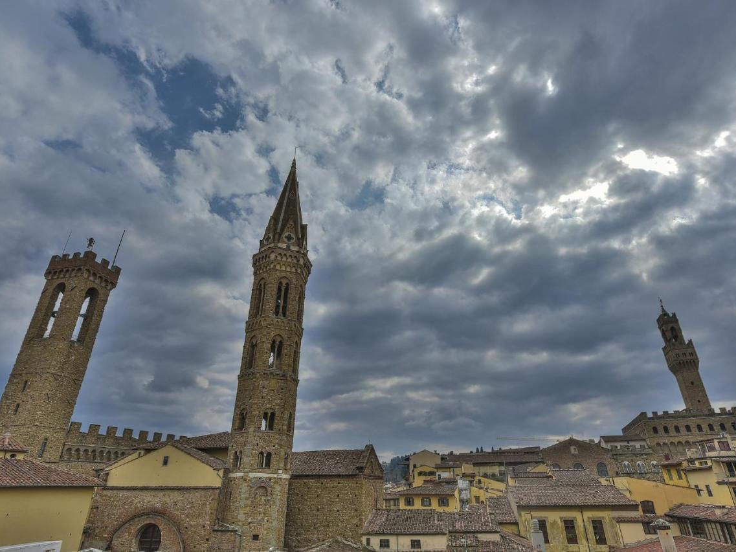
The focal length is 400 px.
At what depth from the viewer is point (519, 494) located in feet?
104

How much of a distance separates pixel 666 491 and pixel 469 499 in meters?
20.6

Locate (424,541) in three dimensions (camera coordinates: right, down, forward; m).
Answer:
(3.68, 17.43, 26.42)

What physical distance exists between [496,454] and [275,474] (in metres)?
61.8

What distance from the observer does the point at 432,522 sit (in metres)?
27.8

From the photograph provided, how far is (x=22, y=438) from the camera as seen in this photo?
34441 mm

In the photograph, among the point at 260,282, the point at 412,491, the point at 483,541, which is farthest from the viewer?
the point at 412,491

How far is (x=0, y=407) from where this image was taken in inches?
1439

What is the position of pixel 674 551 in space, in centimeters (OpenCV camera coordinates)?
(1521, 1369, 1989)

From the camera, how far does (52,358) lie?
125 ft

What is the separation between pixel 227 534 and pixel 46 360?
2498 centimetres

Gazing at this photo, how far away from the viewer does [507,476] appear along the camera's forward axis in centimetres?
4726

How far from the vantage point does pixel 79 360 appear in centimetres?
4038

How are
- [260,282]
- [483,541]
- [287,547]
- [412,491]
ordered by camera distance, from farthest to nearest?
[412,491] → [260,282] → [287,547] → [483,541]

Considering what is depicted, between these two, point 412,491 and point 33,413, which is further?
point 412,491

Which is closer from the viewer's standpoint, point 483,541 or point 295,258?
point 483,541

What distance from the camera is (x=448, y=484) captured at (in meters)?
51.1

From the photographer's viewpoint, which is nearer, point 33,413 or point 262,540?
point 262,540

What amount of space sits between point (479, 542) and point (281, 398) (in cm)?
1708

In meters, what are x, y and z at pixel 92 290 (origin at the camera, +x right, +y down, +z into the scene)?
(-29.97, 1.65, 44.21)

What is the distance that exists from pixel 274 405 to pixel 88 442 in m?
21.5

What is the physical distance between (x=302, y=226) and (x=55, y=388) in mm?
27380

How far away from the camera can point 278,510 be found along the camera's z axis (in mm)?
28993
